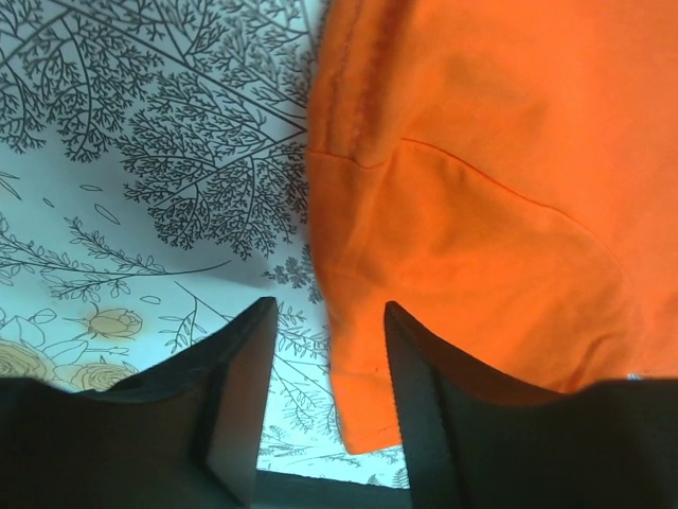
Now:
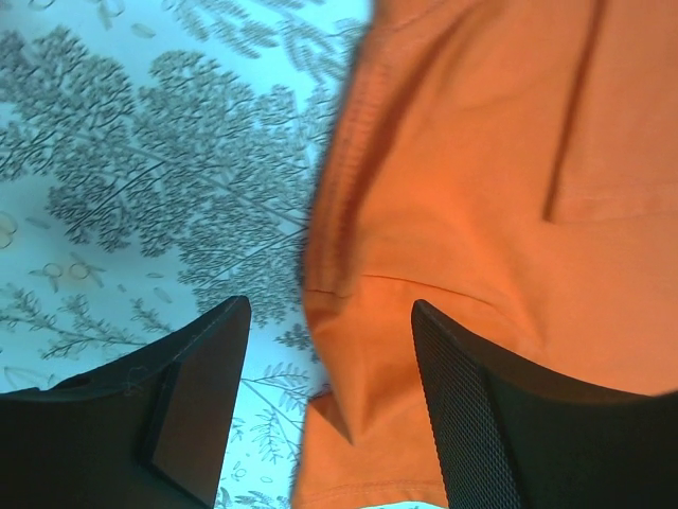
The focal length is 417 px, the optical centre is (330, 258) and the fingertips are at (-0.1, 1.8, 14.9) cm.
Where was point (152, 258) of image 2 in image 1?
[82, 163]
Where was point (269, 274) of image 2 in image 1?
[252, 193]
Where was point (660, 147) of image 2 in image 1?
out of view
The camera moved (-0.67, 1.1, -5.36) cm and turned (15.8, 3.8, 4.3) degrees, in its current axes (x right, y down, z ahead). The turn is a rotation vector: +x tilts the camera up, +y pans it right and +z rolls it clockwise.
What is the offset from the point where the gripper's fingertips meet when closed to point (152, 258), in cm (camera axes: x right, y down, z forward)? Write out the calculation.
Match in image 1: (82, 163)
Lens distortion: small
With the camera's turn undone = (82, 163) rotated by (-15.8, -3.8, -4.3) degrees = (46, 298)
Disparity in x = 46 − 152 = -106 px
Pixels from centre = 46 − 330 = -284 px
Depth = (focal length × move right − pixels from centre × move ahead) ÷ disparity = (417 × (-0.67) − (-284) × (-5.36)) ÷ (-106) = (-279.39 − 1522.24) ÷ (-106) = -1801.63 ÷ (-106) = 17.0 cm
Right of the camera = (x − centre x) × depth ÷ focal length = (152 − 330) × 17.0 ÷ 417 = -7.3 cm
Down from the camera = (y − centre y) × depth ÷ focal length = (258 − 258) × 17.0 ÷ 417 = 0.0 cm
From the fingertips = (right, down, depth) − fingertips = (-7.3, 0.0, 17.0) − (-0.1, 1.8, 14.9) = (-7.2, -1.8, 2.1) cm
Between the fingers? no
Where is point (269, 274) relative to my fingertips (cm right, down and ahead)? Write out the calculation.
Match in image 1: (252, 193)
Lens distortion: small
With the camera's turn undone = (252, 193) rotated by (-15.8, -3.8, -4.3) degrees = (223, 316)
Disparity in x = 223 − 269 = -46 px
Pixels from centre = 223 − 330 = -107 px
Depth = (focal length × move right − pixels from centre × move ahead) ÷ disparity = (417 × (-0.67) − (-107) × (-5.36)) ÷ (-46) = (-279.39 − 573.52) ÷ (-46) = -852.91 ÷ (-46) = 18.5 cm
Right of the camera = (x − centre x) × depth ÷ focal length = (269 − 330) × 18.5 ÷ 417 = -2.7 cm
Down from the camera = (y − centre y) × depth ÷ focal length = (274 − 258) × 18.5 ÷ 417 = 0.7 cm
From the fingertips = (right, down, depth) − fingertips = (-2.7, 0.7, 18.5) − (-0.1, 1.8, 14.9) = (-2.6, -1.1, 3.6) cm
Between the fingers? no
